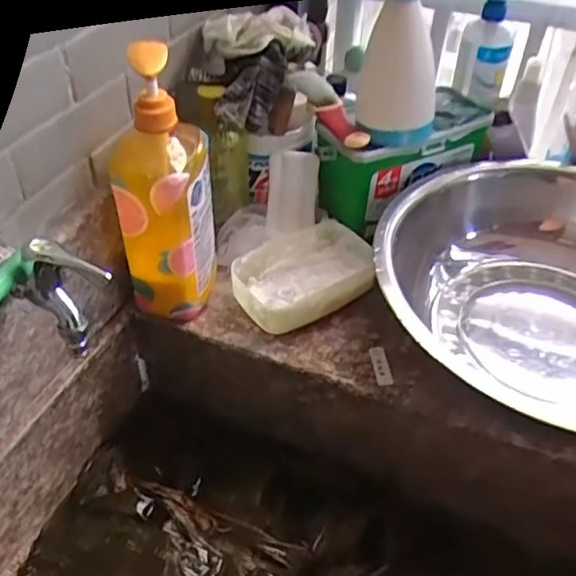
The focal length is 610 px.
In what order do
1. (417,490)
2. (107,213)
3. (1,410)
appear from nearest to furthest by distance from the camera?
1. (1,410)
2. (107,213)
3. (417,490)

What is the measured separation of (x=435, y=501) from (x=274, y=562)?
7.49 inches

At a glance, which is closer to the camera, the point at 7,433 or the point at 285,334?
the point at 7,433

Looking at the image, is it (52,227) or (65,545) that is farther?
(65,545)

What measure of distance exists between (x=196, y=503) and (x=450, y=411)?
10.93 inches

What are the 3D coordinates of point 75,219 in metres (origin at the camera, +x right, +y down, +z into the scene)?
(-0.187, -0.060, 0.539)

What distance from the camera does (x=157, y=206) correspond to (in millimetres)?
528

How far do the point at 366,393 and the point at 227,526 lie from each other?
0.199 m

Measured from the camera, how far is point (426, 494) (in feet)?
2.176

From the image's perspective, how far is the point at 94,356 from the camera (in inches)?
24.12

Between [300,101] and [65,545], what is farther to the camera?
[300,101]

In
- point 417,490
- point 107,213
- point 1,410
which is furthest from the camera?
point 417,490

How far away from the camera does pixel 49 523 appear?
2.058ft

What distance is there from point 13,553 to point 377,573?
13.66 inches

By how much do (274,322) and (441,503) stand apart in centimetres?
27.5

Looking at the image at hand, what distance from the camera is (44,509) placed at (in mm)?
619

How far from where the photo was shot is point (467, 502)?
0.639 m

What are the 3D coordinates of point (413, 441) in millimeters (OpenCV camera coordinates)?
(124, 153, 608)

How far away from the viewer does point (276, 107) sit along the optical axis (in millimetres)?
639

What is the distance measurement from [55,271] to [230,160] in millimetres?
260

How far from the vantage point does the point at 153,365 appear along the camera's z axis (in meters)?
0.719

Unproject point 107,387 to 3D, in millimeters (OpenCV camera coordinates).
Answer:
(-195, 107, 660)

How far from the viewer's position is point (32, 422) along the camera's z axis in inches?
21.61
